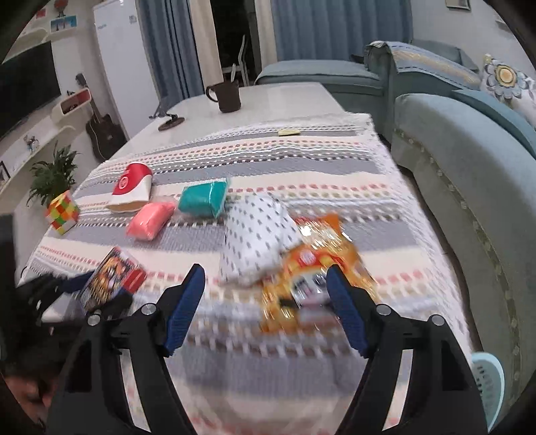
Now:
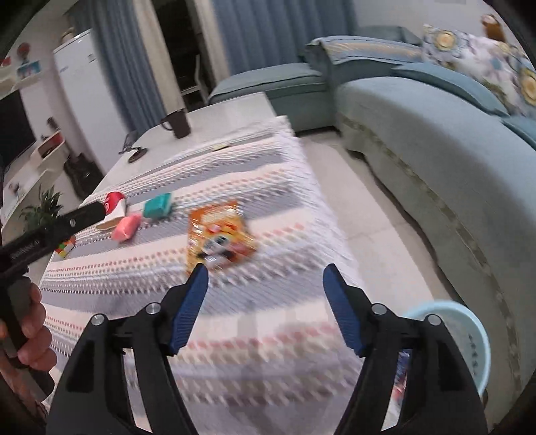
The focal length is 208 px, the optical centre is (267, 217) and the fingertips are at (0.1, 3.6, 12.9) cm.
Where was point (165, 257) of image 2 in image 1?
[216, 289]
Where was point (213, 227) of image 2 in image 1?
[307, 254]
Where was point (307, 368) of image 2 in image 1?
out of view
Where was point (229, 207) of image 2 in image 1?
[328, 226]
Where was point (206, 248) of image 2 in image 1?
[296, 291]
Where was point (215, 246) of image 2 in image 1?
[312, 289]
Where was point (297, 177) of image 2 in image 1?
[402, 200]
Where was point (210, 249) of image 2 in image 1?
[303, 295]
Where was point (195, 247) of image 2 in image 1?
[277, 285]
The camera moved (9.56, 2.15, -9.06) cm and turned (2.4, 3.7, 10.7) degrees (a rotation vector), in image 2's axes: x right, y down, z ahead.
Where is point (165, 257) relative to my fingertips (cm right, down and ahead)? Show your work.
In image 1: (216, 289)
Lens distortion: large, but it mostly cancels out here
With the camera's turn undone = (216, 289) rotated by (-2.4, -3.7, -10.7) degrees = (216, 310)
Parallax in y = 310 - 257 = 53 px
Pixels from centre = 310 - 217 = 93 px
Depth = (focal length * move down - pixels from centre * move ahead) / parallax = (208 * 2.15 - 93 * (-9.06)) / 53 = (447.2 - (-842.58)) / 53 = 1289.78 / 53 = 24.3 cm
Right of the camera ~ -13.3 cm
Down from the camera ~ 5.3 cm
Offset = (right, down, depth) - fingertips = (-13.3, 5.3, 24.3) - (0.1, 3.6, 12.9) = (-13.4, 1.7, 11.4) cm
Between the fingers? no
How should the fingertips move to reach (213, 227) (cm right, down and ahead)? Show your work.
In image 1: (307, 254)
Lens distortion: small
With the camera's turn undone = (307, 254) rotated by (-2.4, -3.7, -10.7) degrees = (300, 256)
Parallax in x = 300 - 213 = 87 px
Pixels from centre = 300 - 267 = 33 px
Depth = (focal length * move right - pixels from centre * move ahead) / parallax = (208 * 9.56 - 33 * (-9.06)) / 87 = (1988.48 - (-298.98)) / 87 = 2287.46 / 87 = 26.3 cm
Right of the camera ~ -7.0 cm
Down from the camera ~ 1.2 cm
Offset = (right, down, depth) - fingertips = (-7.0, 1.2, 26.3) - (0.1, 3.6, 12.9) = (-7.1, -2.4, 13.4) cm
Between the fingers? no
